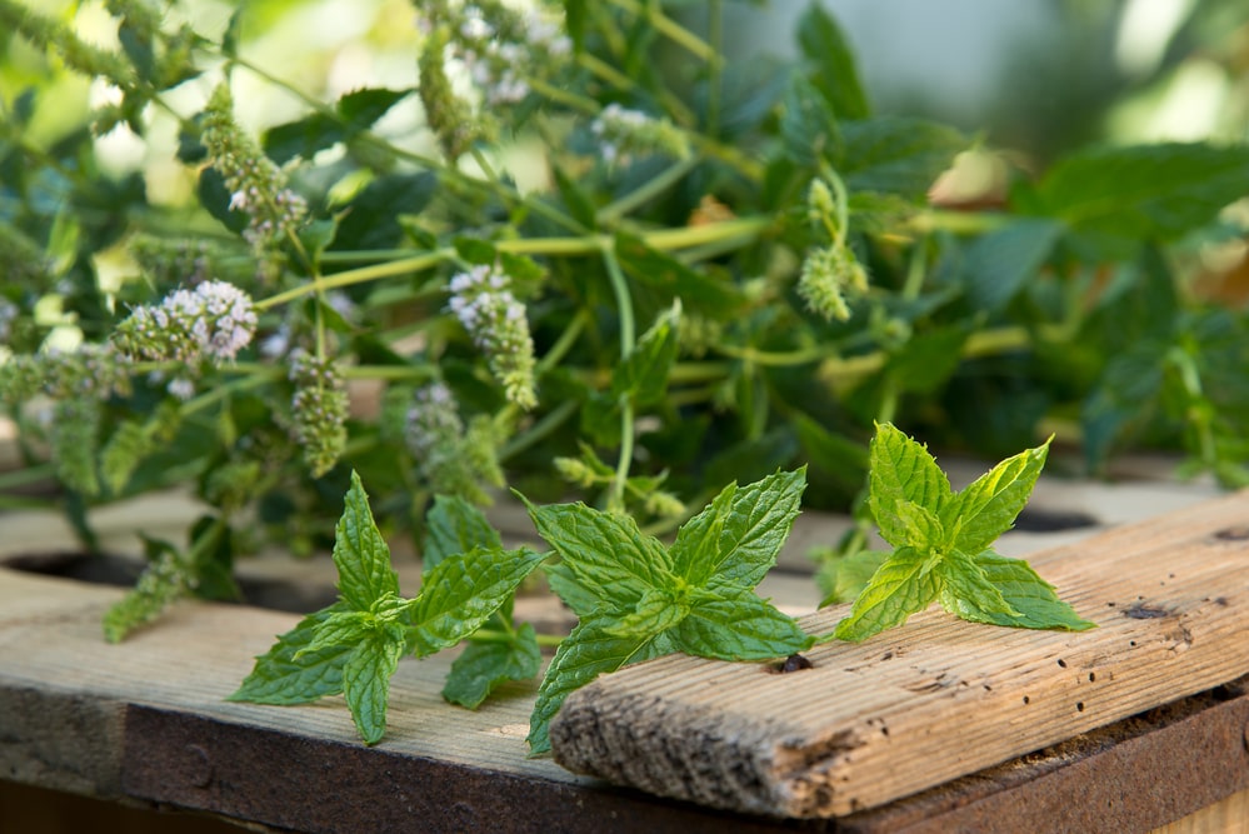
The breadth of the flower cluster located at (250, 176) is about 0.015 meters.
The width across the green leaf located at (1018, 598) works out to 0.018 meters.
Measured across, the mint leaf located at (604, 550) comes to 0.021 meters.
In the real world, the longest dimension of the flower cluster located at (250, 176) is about 0.045 meters.
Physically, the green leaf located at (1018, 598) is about 0.043 meters in length.
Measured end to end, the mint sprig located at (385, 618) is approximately 0.090 meters.
